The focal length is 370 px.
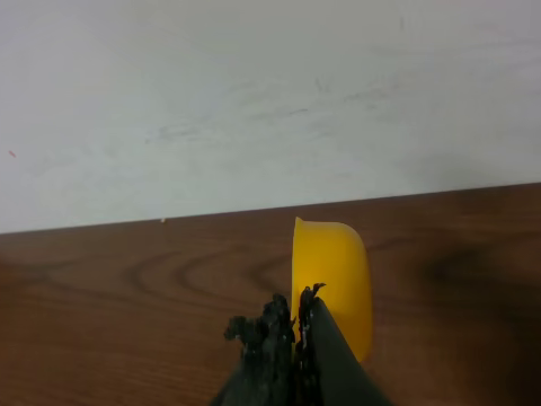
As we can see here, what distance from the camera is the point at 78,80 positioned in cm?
42.9

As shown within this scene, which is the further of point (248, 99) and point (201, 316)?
point (201, 316)

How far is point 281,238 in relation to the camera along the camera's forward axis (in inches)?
18.15

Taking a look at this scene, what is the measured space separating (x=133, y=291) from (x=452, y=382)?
39.3 centimetres

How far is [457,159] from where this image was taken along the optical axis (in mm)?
381

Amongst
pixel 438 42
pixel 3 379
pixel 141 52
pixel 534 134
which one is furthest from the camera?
pixel 3 379

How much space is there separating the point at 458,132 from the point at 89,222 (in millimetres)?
587

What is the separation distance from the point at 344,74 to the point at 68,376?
458mm

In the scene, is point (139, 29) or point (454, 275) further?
point (139, 29)

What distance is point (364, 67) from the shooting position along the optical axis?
0.334 metres

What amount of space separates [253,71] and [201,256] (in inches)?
9.91

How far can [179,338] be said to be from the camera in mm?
414

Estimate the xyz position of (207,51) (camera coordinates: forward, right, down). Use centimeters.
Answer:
(36.2, -6.1, -15.0)

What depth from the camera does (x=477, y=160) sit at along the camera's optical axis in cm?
37.5

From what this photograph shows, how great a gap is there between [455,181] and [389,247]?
0.108m

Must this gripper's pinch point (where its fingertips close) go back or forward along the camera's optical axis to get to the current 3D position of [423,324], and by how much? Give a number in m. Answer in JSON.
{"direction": "forward", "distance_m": 0.227}

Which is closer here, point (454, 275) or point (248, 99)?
point (454, 275)

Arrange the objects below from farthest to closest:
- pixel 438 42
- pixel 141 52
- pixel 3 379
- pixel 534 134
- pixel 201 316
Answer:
pixel 3 379 → pixel 201 316 → pixel 141 52 → pixel 534 134 → pixel 438 42

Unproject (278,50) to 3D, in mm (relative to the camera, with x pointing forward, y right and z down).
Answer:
(343, 8, -144)

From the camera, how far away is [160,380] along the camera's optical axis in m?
0.386

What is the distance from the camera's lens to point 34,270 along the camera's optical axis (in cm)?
62.6

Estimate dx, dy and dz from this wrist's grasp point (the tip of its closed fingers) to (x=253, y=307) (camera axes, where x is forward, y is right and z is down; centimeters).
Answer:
(31.1, -2.3, 8.1)

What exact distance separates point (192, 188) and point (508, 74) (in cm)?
38.9

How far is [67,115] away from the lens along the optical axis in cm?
47.3

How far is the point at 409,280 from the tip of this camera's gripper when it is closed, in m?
0.297

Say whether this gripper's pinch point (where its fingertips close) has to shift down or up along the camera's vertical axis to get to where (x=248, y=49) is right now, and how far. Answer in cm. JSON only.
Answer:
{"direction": "up", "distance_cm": 18.2}

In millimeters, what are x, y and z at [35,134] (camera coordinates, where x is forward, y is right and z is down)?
(514, -323, -94)
